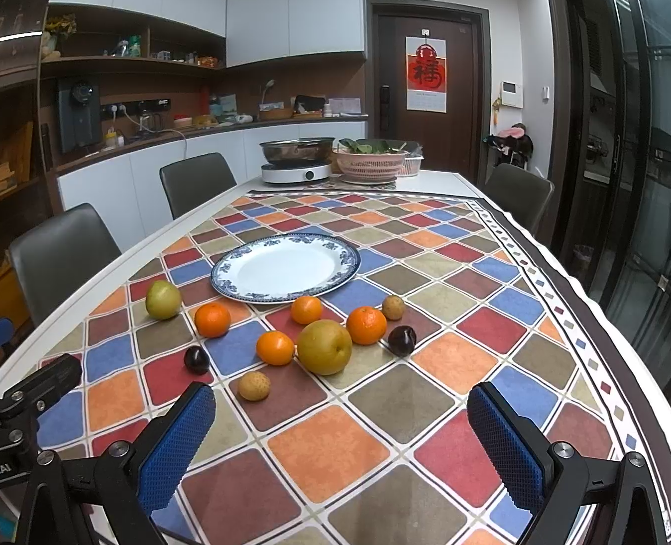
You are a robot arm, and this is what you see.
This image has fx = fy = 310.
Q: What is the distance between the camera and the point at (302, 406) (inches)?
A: 9.1
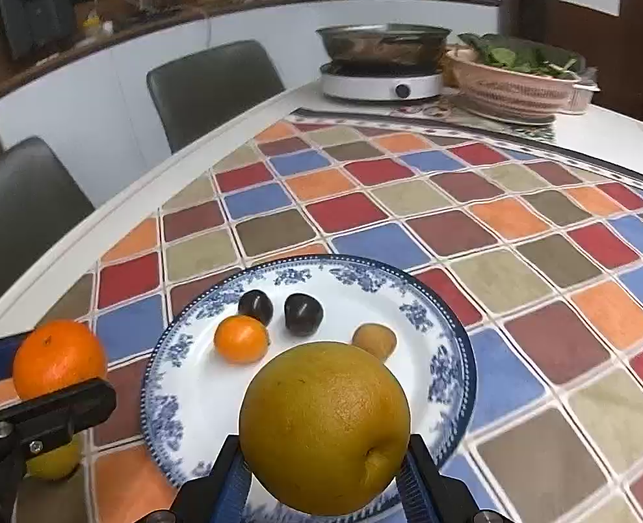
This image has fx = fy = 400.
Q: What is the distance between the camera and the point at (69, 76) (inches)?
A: 32.0
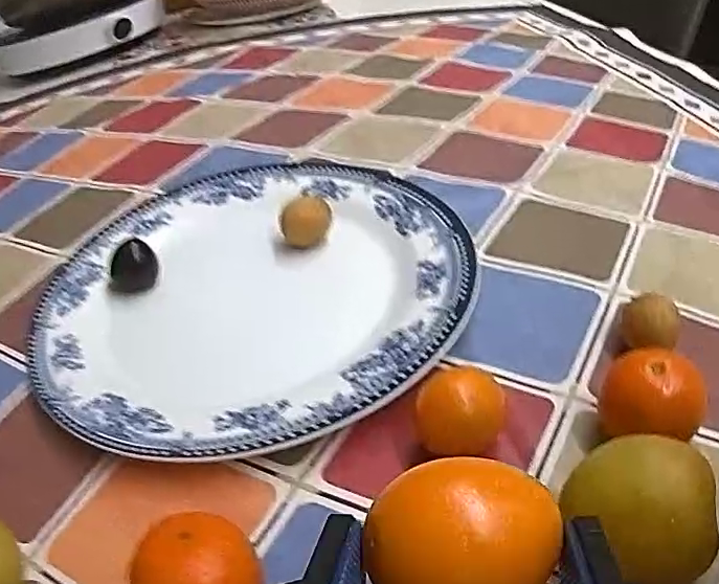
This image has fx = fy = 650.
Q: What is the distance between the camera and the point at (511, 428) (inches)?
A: 8.9
